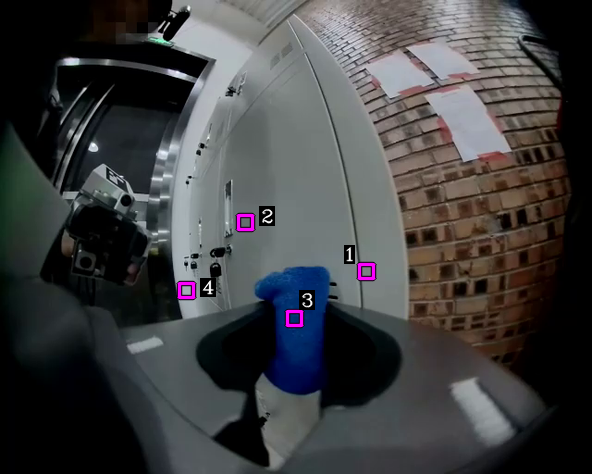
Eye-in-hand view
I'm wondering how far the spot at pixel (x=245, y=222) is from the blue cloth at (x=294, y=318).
16.4 centimeters
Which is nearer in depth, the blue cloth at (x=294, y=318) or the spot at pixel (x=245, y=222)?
The blue cloth at (x=294, y=318)
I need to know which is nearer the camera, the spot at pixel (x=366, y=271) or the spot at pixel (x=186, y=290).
The spot at pixel (x=366, y=271)
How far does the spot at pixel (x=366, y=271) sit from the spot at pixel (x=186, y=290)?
90.6 centimeters
